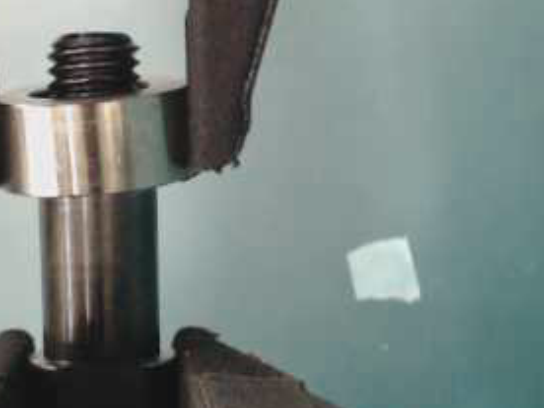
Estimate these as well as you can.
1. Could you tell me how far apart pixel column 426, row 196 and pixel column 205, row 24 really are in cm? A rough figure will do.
Approximately 13 cm
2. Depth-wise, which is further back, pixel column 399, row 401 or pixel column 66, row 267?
Pixel column 399, row 401
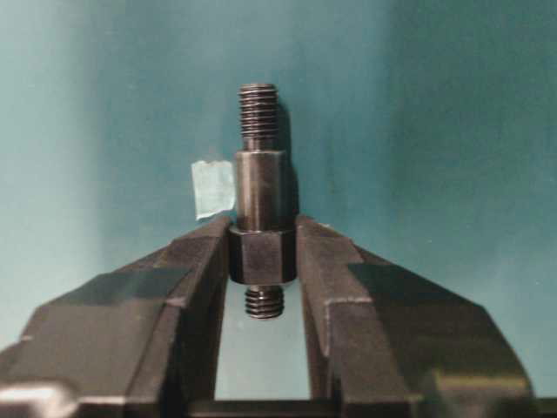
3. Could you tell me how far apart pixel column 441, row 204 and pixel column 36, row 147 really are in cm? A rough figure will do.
Approximately 12 cm
